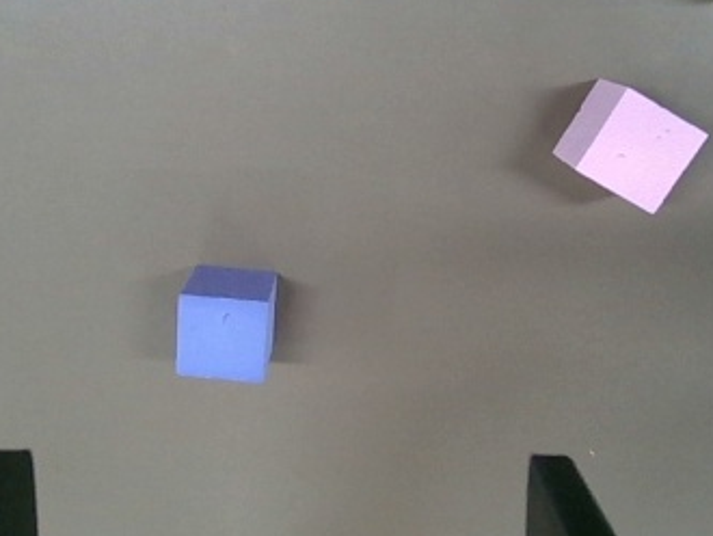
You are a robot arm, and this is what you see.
From the image, the width of the pink block at pixel [625, 143] is estimated at 7.7 centimeters.
To grasp the light blue foam cube at pixel [227, 301], the gripper must open about 6.4 centimeters.
